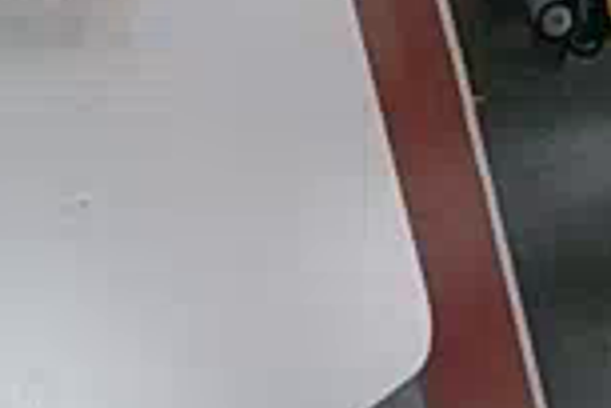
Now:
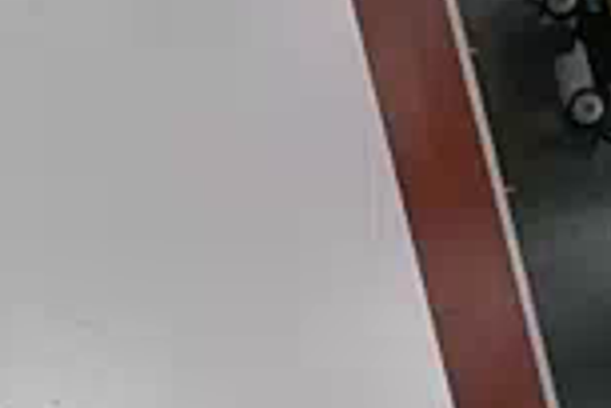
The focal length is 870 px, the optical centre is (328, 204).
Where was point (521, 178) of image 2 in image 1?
[489, 87]
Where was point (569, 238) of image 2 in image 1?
[536, 149]
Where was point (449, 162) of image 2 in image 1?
[418, 71]
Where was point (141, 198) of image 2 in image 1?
[126, 12]
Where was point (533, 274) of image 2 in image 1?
[500, 183]
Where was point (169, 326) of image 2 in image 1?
[154, 127]
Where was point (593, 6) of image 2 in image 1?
out of view
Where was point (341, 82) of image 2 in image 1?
out of view
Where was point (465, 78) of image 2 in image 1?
out of view
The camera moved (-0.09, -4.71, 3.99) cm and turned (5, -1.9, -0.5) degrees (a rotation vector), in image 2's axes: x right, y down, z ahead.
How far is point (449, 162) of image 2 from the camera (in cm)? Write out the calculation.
Match in image 1: (418, 71)
Lens distortion: small
Without the rotation = (418, 71) rotated by (-5, 1.9, 0.5) degrees = (447, 148)
Parallax in y = 148 - 162 = -14 px
Pixels from centre = 148 - 204 = -56 px
Depth = (focal length * move down - pixels from centre * move ahead) / parallax = (870 * (-4.71) - (-56) * 3.99) / (-14) = (-4097.7 - (-223.44)) / (-14) = -3874.26 / (-14) = 276.7 cm
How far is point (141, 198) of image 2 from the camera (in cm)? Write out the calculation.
Match in image 1: (126, 12)
Lens distortion: small
Without the rotation = (126, 12) rotated by (-5, 1.9, 0.5) degrees = (160, 90)
Parallax in y = 90 - 198 = -108 px
Pixels from centre = 90 - 204 = -114 px
Depth = (focal length * move down - pixels from centre * move ahead) / parallax = (870 * (-4.71) - (-114) * 3.99) / (-108) = (-4097.7 - (-454.86)) / (-108) = -3642.84 / (-108) = 33.7 cm
